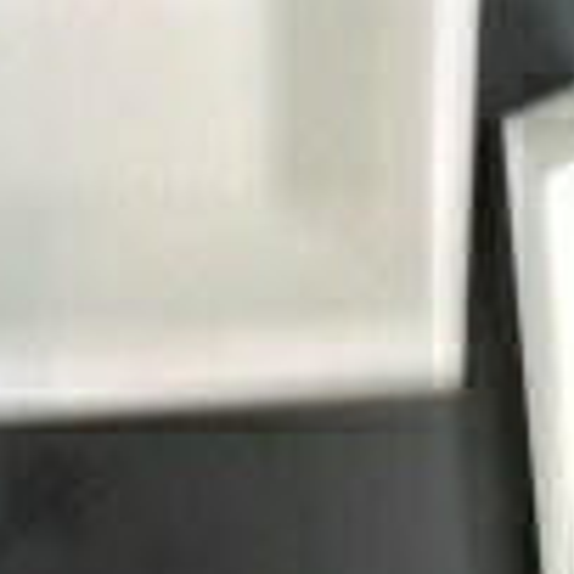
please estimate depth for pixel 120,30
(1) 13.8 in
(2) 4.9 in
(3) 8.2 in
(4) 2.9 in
3
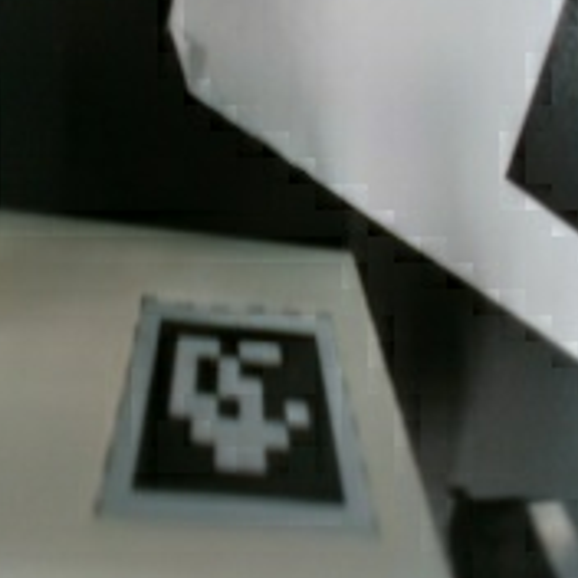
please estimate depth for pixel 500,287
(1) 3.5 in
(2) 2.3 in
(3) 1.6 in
1
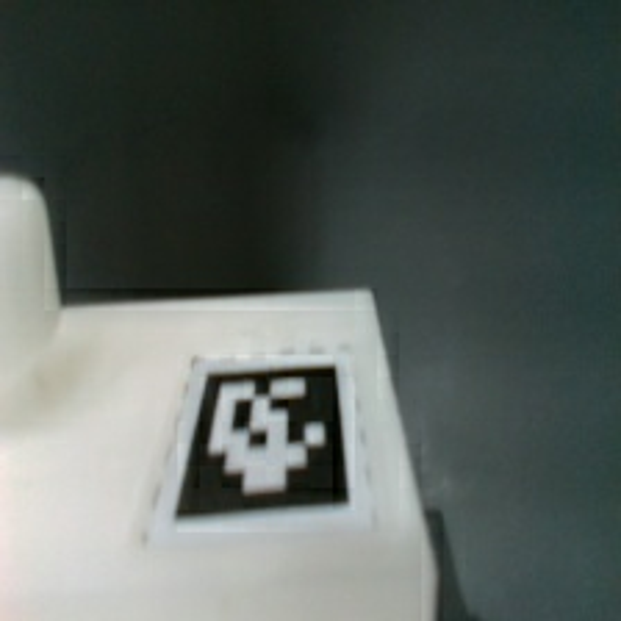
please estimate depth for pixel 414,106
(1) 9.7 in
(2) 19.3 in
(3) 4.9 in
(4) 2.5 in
3
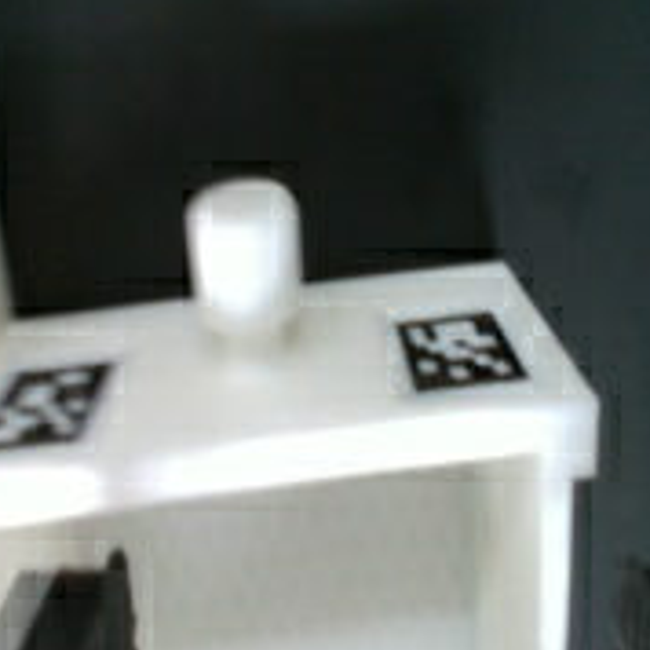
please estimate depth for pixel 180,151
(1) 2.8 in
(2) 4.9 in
2
